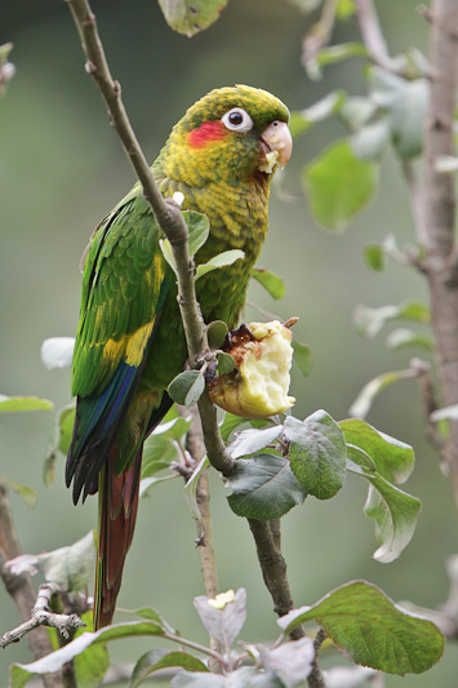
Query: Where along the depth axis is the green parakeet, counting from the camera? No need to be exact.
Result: 622 mm
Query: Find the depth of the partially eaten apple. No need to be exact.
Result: 545 mm
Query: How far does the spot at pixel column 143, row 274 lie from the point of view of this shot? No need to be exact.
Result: 624 mm
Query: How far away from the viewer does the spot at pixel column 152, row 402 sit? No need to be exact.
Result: 662 mm
